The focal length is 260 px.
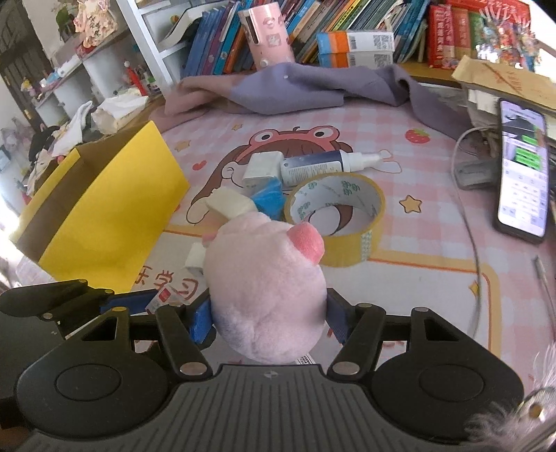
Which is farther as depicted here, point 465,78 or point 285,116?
point 285,116

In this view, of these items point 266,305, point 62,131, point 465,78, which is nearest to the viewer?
point 266,305

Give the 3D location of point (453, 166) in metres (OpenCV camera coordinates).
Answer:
(0.230, -0.081, 0.256)

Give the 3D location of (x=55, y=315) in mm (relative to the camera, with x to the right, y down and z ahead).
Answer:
(-137, 54, 118)

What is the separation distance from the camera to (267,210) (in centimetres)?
26.1

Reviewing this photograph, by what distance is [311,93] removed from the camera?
390 mm

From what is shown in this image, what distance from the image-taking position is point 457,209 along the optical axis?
22.1 centimetres

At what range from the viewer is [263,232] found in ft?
0.400

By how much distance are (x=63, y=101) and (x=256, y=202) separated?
128.4 cm

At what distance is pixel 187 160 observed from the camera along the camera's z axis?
0.413m

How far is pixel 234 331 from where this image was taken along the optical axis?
0.111m

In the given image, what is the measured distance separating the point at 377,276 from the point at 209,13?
64.9 centimetres

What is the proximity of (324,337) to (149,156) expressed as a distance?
0.890 feet

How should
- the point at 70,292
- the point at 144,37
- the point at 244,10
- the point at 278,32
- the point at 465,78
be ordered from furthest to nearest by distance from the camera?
the point at 144,37 → the point at 278,32 → the point at 244,10 → the point at 465,78 → the point at 70,292

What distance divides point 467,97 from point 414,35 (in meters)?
0.238

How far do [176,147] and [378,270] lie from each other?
0.416 m

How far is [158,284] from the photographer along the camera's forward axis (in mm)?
266

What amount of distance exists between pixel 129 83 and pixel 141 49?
0.354 metres

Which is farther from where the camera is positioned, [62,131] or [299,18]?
[62,131]

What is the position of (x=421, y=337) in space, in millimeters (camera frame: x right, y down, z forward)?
(46, 32, 64)

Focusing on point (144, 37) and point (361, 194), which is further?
point (144, 37)

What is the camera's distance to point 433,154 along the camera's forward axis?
0.276m

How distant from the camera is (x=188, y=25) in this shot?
17.22 inches
